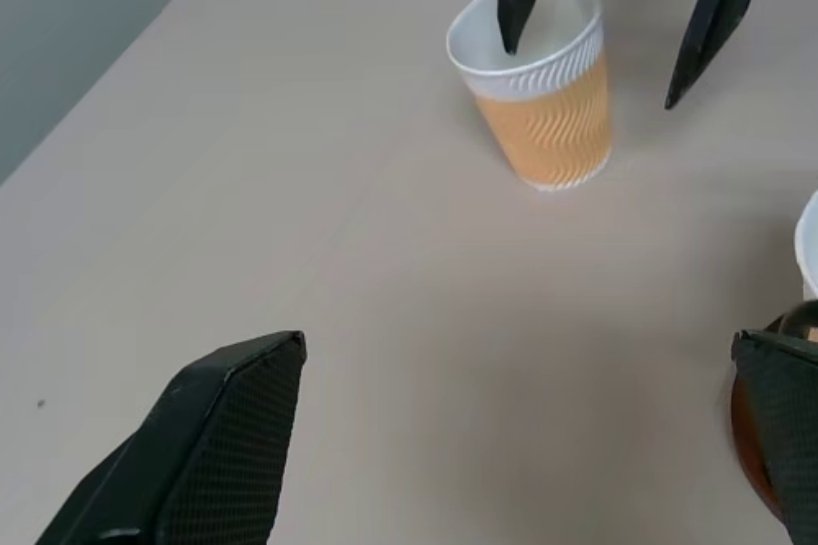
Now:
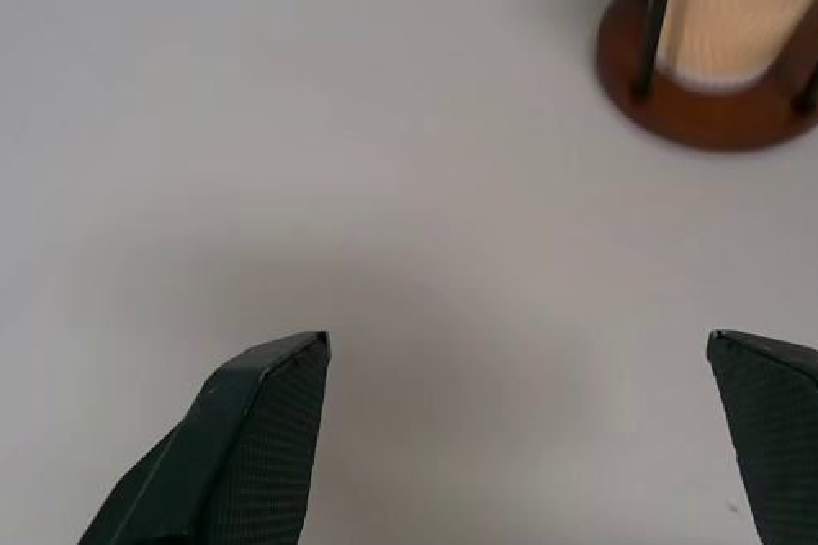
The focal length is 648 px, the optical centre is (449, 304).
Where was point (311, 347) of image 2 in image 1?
on the gripper
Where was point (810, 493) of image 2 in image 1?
on the gripper
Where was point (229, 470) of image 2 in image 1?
on the gripper
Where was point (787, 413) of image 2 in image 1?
on the gripper
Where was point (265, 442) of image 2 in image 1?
on the gripper
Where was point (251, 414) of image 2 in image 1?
on the gripper
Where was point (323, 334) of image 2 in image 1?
on the gripper
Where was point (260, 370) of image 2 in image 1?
on the gripper
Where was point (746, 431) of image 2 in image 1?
on the gripper
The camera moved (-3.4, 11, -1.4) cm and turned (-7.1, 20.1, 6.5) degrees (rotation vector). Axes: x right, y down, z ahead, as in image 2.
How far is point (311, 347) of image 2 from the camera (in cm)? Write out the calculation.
Match in image 1: it moves with the camera, so can't triangulate
Depth ~ 9.5 cm
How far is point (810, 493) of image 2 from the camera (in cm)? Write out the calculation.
Match in image 1: it moves with the camera, so can't triangulate
Depth ~ 7.5 cm
